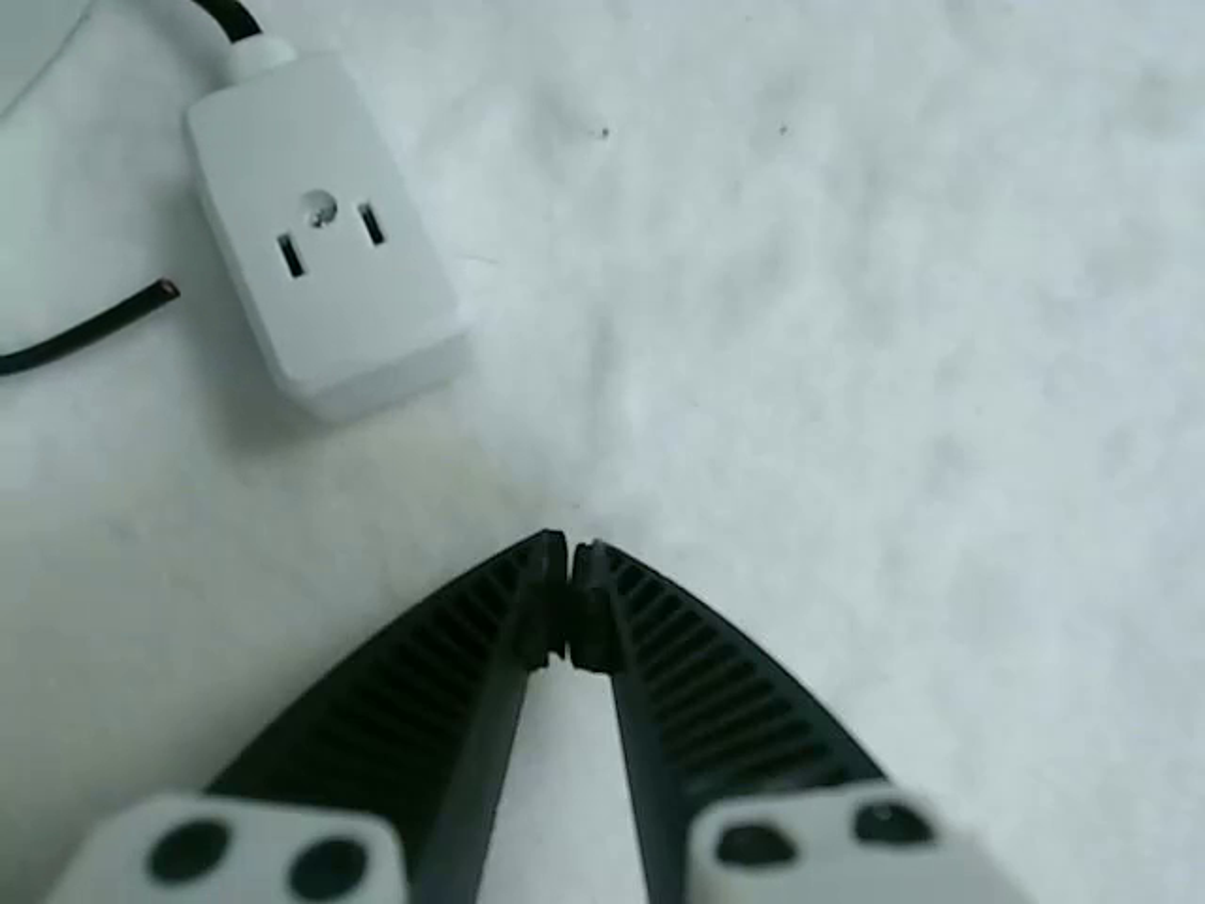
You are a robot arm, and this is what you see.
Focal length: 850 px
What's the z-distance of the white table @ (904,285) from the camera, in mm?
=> 147
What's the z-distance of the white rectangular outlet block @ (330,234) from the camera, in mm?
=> 125
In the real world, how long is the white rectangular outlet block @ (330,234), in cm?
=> 5.3
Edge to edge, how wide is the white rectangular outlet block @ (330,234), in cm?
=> 2.8
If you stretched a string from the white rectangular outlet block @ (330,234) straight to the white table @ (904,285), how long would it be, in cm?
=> 9.4
